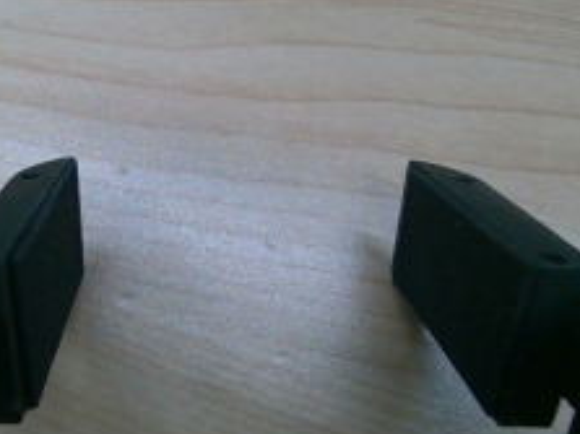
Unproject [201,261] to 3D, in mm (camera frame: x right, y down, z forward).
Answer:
(-17, 8, 108)

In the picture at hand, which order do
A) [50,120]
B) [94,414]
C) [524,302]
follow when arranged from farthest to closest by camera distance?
[50,120]
[94,414]
[524,302]

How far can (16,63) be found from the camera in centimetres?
12.1

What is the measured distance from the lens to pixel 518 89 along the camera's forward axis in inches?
5.46

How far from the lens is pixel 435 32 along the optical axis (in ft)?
0.470

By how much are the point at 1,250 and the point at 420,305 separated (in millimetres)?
66

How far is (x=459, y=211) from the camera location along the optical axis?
81mm

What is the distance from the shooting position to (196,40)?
0.431 feet

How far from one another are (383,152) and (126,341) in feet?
0.217

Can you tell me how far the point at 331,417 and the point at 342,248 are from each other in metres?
0.031

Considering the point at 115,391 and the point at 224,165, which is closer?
the point at 115,391

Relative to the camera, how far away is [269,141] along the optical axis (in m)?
0.122

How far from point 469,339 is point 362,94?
67 mm

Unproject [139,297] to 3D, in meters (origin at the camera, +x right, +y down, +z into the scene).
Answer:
(-0.028, 0.015, 0.103)

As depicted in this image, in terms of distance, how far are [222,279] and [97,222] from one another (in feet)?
0.089

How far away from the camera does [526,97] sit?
13.8cm

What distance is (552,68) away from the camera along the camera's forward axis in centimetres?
14.3

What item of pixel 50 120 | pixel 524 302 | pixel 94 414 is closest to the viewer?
pixel 524 302

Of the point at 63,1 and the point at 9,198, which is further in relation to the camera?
the point at 63,1

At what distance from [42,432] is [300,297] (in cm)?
5.1

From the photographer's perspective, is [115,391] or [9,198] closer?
[9,198]

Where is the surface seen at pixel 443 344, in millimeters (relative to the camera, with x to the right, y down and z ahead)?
(21, 18, 86)

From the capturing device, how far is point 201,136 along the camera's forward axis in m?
0.120
